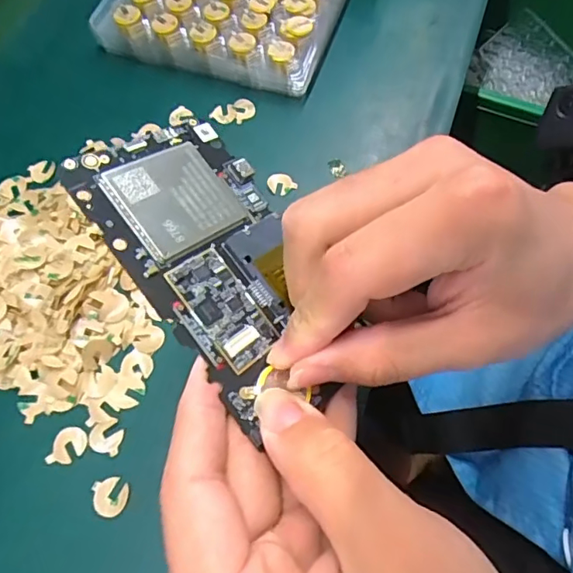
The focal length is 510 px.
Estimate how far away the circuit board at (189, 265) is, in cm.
19.3
